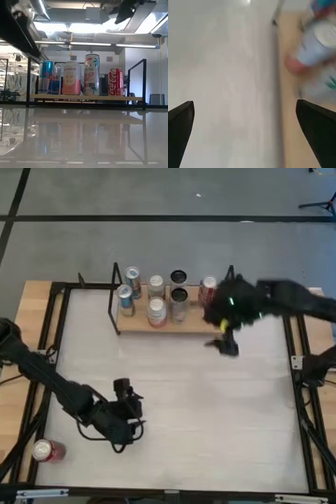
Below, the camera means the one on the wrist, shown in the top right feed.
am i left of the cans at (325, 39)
yes
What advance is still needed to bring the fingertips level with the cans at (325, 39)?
15.6 cm
